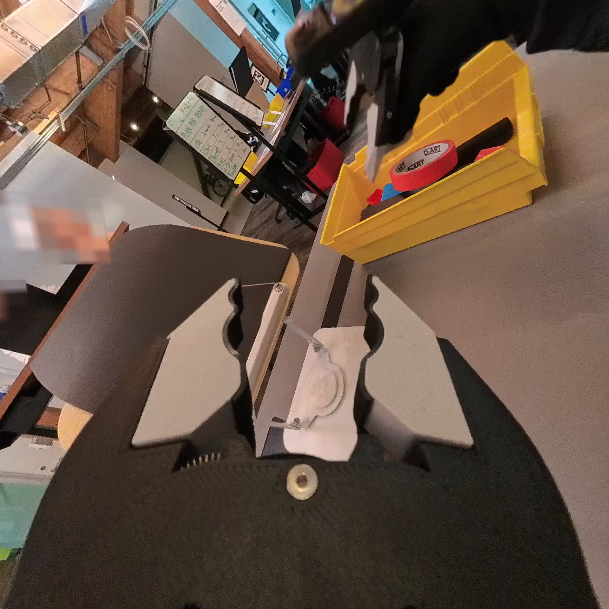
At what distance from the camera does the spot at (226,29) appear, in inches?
129.8 inches
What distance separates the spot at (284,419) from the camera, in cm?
49.0 centimeters
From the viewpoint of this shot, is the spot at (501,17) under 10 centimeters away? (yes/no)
no
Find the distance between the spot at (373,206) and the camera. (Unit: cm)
45.5 centimeters
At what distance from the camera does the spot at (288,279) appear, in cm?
35.8 centimeters
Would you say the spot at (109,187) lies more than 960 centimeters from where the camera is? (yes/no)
no
